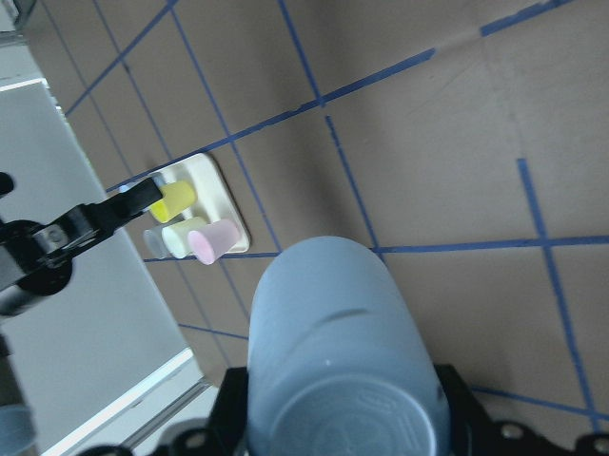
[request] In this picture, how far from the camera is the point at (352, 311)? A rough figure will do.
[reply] around 0.13 m
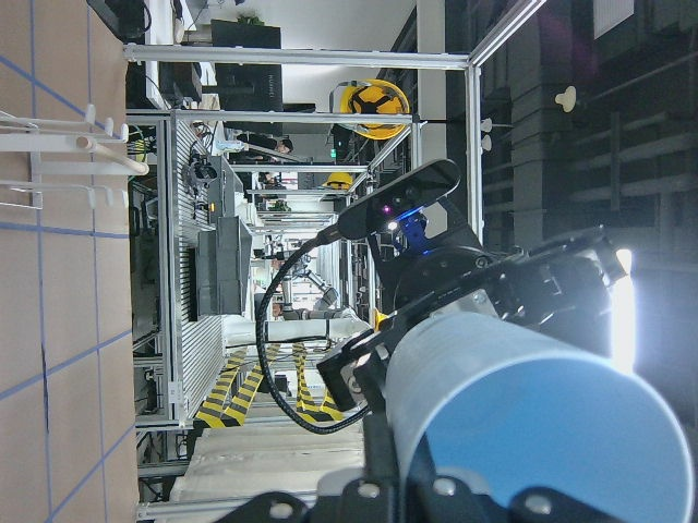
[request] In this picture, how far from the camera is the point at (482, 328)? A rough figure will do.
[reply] around 0.17 m
